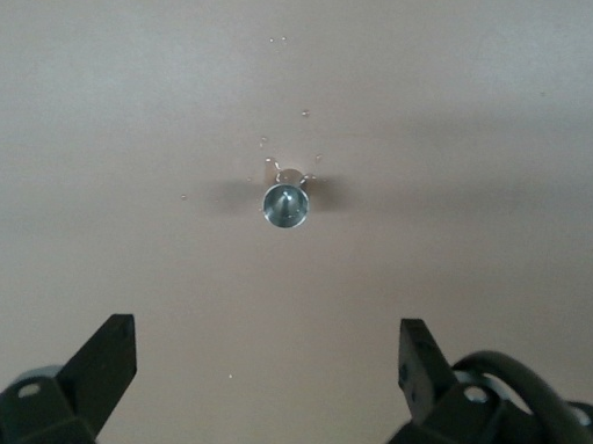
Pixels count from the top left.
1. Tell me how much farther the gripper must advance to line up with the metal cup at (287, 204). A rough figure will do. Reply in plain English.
Something like 14 inches.
